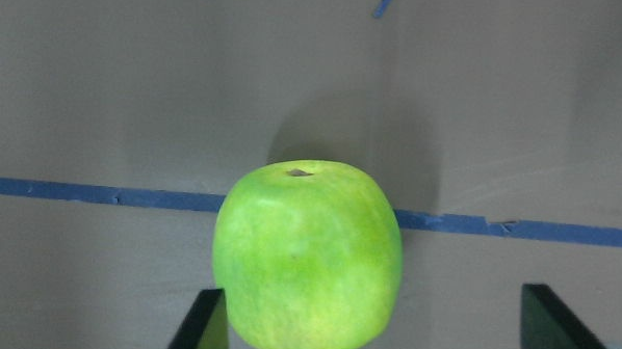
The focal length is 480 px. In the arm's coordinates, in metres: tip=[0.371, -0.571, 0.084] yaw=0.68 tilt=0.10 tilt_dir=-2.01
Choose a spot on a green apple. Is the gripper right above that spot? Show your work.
Green apple: at (308, 245)
Where the gripper would land: (371, 271)
Error right in the image: about -0.022 m
Error up in the image: about 0.010 m
Image right, in the arm's axes = (cos(yaw), sin(yaw)) = (cos(0.68), sin(0.68)) = (0.778, 0.629)
Image up, in the arm's axes = (-sin(yaw), cos(yaw)) = (-0.629, 0.778)
Move = error right * image right + error up * image up = -0.022 * (0.778, 0.629) + 0.010 * (-0.629, 0.778) = (-0.023, -0.006) m
Goal = tip + move = (0.371, -0.571) + (-0.023, -0.006) = (0.348, -0.577) m
Length of the move = sqrt((-0.023)^2 + (-0.006)^2) = 0.024 m
Lined up (within 0.02 m)? 0.024 >= 0.02, so no
